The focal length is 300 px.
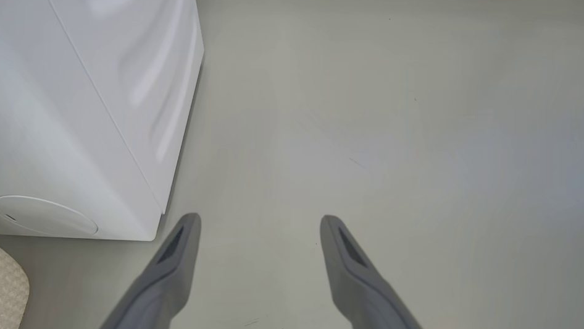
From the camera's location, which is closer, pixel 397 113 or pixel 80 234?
pixel 80 234

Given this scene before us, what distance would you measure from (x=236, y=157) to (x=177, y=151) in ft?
0.29

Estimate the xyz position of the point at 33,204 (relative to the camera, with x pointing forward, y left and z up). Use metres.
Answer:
(0.271, 0.263, -0.040)

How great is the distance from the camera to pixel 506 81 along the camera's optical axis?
1.931 feet

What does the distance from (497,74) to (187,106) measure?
0.56m

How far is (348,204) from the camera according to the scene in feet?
1.36

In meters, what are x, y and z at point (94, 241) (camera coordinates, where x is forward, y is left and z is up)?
(0.361, 0.257, -0.101)

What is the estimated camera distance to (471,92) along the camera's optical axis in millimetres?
567

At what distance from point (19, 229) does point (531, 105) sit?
0.79 meters

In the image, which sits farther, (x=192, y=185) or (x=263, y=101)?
(x=263, y=101)

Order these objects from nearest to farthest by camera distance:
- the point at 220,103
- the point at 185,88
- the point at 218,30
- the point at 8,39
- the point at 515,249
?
the point at 8,39
the point at 515,249
the point at 185,88
the point at 220,103
the point at 218,30

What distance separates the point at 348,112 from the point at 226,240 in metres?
0.29

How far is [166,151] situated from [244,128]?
142 millimetres

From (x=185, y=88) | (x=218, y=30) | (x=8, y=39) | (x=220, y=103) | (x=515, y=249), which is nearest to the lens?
(x=8, y=39)

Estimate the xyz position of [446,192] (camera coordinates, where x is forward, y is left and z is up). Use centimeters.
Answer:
(43.5, -20.7, -3.8)

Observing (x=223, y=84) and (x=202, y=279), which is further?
(x=223, y=84)

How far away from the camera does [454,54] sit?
635 mm

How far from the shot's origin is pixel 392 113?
525mm

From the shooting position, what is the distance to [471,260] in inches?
14.86

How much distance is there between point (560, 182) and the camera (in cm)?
45.5

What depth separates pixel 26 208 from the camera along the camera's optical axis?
0.28m

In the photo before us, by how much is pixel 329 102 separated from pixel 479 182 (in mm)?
248

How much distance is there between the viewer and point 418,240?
0.39m
